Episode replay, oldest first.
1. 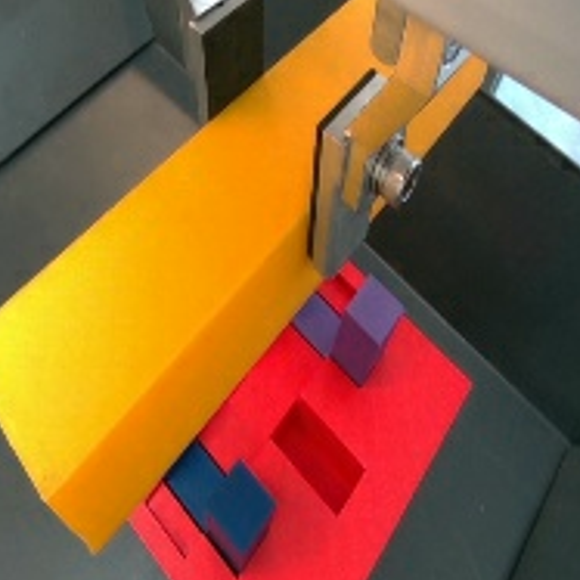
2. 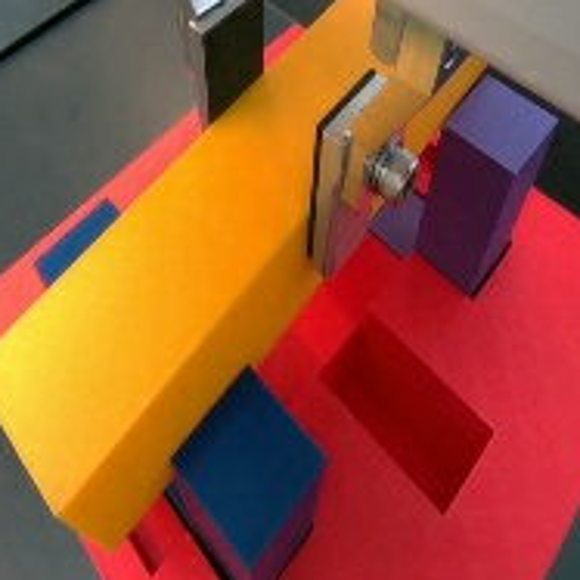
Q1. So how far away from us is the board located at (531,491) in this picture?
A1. Around 0.179 metres

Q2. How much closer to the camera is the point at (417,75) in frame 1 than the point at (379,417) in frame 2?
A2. 0.126 metres

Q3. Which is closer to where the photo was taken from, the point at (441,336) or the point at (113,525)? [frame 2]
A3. The point at (113,525)

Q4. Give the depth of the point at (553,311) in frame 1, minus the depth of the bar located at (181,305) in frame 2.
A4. 0.271 metres

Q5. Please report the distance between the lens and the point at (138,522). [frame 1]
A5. Around 0.314 metres

